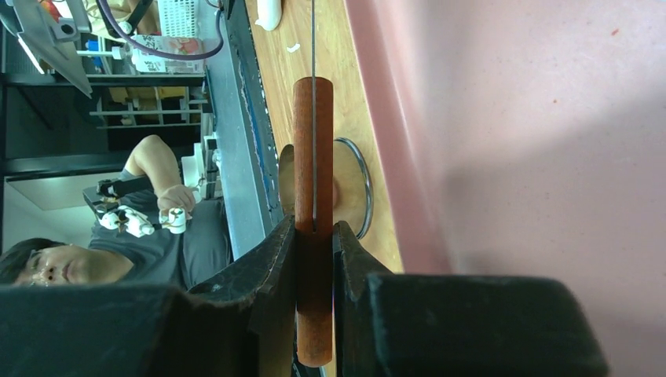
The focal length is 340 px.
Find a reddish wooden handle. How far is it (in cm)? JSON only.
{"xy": [312, 228], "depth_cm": 12.2}
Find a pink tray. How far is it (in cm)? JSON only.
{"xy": [514, 86], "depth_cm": 10.3}
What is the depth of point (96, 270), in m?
1.070
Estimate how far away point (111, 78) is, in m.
3.876
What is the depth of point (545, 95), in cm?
9.4
